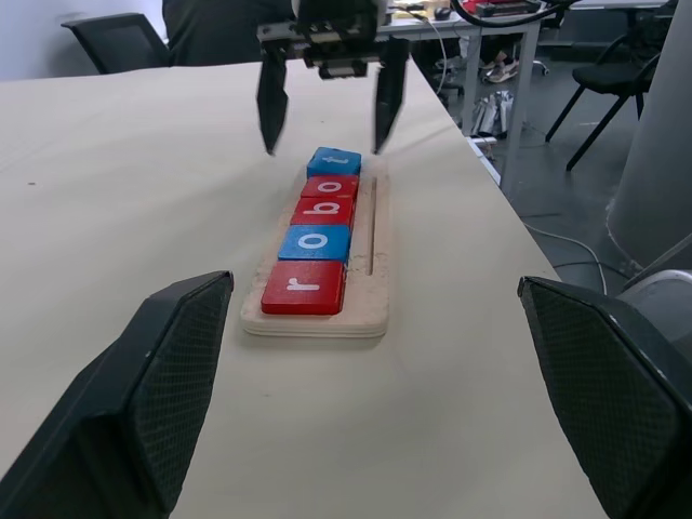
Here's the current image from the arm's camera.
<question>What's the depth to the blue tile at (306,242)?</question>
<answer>0.205m</answer>
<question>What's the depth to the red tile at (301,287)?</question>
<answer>0.177m</answer>
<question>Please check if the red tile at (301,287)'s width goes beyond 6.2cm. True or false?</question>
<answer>false</answer>
